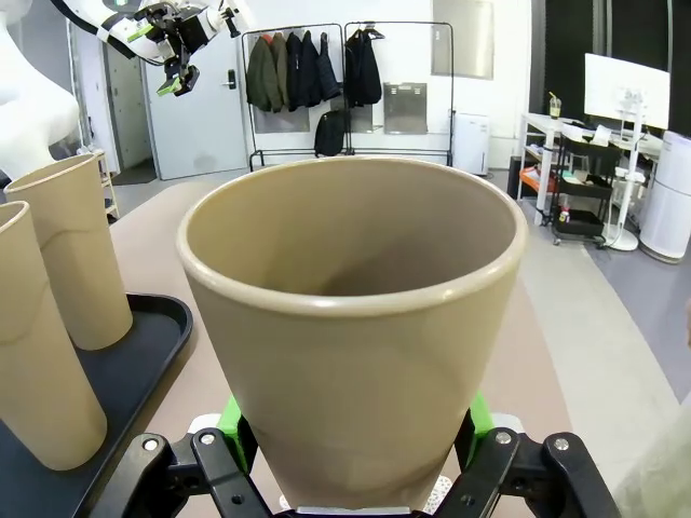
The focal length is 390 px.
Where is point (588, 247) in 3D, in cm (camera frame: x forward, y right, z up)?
(223.9, 160.6, 16.0)

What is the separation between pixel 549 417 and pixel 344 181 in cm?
21.3

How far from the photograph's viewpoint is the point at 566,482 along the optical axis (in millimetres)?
76

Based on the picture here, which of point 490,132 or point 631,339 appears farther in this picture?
point 490,132

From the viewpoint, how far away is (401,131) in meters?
3.644

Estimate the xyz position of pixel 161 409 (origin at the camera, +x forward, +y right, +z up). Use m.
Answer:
(0.244, -0.131, -0.098)

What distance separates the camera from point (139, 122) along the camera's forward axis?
15.039ft

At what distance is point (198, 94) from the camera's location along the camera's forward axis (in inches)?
143.74

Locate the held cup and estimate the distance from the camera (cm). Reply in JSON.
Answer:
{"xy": [352, 324], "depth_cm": 6.0}

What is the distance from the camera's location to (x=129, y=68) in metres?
4.089

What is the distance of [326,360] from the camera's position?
0.065 metres

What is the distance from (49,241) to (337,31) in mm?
3696

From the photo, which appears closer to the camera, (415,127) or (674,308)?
(674,308)

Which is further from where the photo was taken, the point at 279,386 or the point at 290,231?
the point at 290,231

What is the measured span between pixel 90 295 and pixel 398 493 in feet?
0.935

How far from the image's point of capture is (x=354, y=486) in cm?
9.5

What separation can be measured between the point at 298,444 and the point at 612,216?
116.17 inches

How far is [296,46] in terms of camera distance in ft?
10.402
